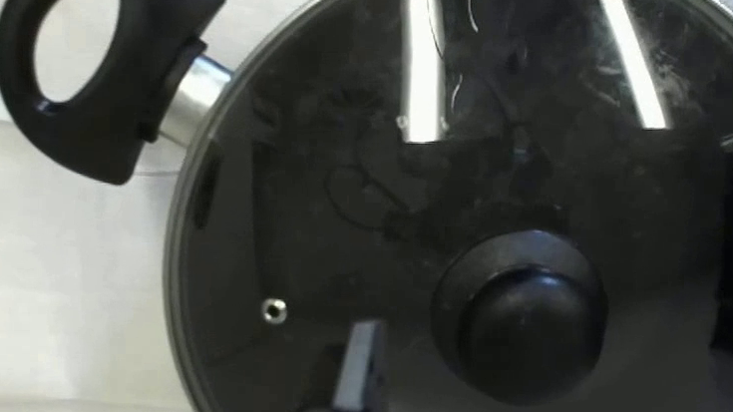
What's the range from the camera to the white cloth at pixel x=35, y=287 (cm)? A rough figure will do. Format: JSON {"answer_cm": 42}
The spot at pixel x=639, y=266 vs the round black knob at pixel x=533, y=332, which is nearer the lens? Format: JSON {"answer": "round black knob at pixel x=533, y=332"}
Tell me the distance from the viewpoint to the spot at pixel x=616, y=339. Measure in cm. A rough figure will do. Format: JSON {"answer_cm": 26}
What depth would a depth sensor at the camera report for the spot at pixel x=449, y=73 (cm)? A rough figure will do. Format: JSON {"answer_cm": 26}
